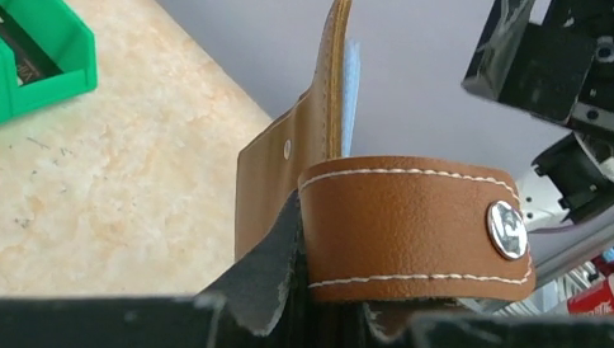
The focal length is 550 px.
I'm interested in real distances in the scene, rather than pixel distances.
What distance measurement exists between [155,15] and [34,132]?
34.3 cm

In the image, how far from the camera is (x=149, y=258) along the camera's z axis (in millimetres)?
600

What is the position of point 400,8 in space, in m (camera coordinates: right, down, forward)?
(0.144, -0.256, 0.825)

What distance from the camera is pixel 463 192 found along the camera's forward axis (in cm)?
8.5

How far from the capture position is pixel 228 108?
849mm

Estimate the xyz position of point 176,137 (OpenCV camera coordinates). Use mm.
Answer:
(-173, -49, 736)

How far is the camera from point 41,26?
2.084ft

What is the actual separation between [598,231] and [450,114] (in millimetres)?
298

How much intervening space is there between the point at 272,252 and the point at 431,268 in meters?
0.03

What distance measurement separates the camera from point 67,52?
2.082ft

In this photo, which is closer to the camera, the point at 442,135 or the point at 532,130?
the point at 532,130

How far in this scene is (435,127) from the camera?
886 millimetres

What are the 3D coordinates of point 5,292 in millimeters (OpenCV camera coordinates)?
(-258, 101, 486)

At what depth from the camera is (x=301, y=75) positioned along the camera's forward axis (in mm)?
930

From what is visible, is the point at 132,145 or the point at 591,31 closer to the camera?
the point at 591,31

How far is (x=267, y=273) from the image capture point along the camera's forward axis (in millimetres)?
93

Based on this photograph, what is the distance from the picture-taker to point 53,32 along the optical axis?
2.073ft

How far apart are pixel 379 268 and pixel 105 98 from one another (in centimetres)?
67.5

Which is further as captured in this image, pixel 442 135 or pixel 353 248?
pixel 442 135

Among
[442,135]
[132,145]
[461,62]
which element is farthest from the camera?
[442,135]

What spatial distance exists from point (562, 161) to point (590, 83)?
1.197 ft

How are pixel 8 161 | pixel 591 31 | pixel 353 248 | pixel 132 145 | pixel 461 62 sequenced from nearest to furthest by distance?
pixel 353 248
pixel 591 31
pixel 8 161
pixel 132 145
pixel 461 62

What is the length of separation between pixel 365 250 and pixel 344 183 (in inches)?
0.42
